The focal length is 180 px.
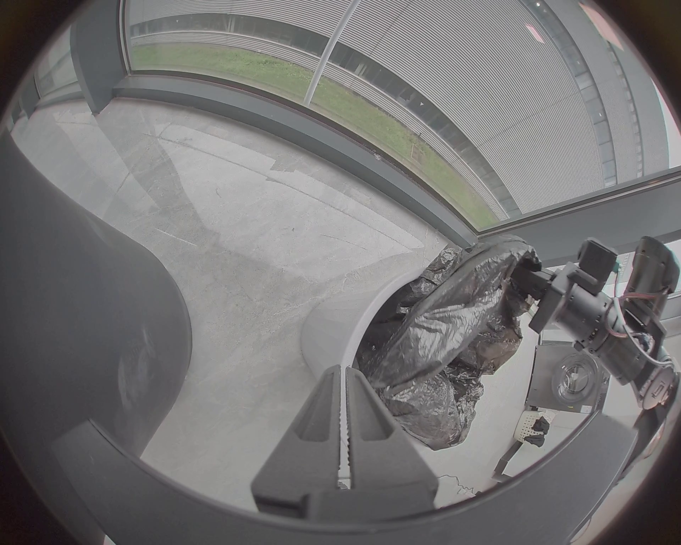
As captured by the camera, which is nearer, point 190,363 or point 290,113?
point 190,363

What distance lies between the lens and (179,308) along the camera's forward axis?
22.6cm

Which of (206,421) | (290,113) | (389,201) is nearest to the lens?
(206,421)

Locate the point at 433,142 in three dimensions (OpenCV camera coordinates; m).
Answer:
(0.231, -0.328, 0.370)

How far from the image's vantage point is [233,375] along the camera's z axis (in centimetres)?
28.3

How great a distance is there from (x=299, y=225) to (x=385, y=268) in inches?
9.00

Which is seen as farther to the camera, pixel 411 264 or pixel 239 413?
pixel 411 264

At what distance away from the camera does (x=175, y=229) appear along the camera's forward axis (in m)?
0.264

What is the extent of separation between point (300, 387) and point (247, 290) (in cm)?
21.9

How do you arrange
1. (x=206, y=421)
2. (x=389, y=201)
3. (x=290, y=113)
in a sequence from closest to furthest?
1. (x=206, y=421)
2. (x=290, y=113)
3. (x=389, y=201)

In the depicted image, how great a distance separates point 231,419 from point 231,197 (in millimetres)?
434

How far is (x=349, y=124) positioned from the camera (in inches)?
14.81

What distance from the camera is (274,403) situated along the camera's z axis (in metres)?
0.306

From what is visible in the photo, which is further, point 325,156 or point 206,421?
point 325,156

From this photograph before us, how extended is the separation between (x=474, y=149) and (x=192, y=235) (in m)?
0.687

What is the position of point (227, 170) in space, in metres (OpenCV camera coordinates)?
(-0.233, -0.212, 0.313)

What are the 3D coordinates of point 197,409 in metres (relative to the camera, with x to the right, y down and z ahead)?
(-0.271, 0.256, 0.241)

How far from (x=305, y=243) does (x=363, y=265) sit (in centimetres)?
14.1

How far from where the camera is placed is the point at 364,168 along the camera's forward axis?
415mm

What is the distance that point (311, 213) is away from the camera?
0.384 meters

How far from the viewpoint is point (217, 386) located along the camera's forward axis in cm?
26.8

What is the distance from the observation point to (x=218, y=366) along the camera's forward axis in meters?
0.275

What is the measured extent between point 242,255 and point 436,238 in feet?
1.814
